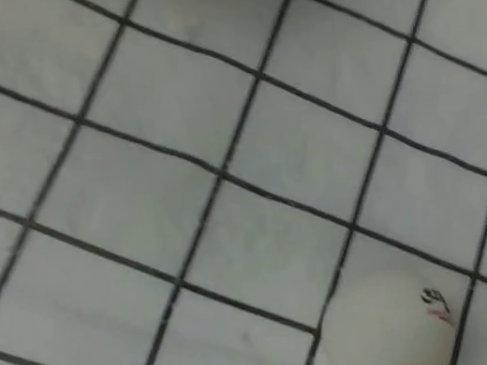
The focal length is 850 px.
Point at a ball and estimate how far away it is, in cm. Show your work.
Pixel: (384, 337)
Edge pixels: (323, 317), (452, 349)
Size in pixels = √((452 − 323)² + (349 − 317)²) = 133 px
Physical size ≈ 4.1 cm
Depth = focal length × physical size ÷ size in pixels = 850 × 4.1 ÷ 133 = 26.2 cm
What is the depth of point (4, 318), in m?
0.250
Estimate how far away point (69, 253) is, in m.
0.260
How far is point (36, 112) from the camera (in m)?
0.268
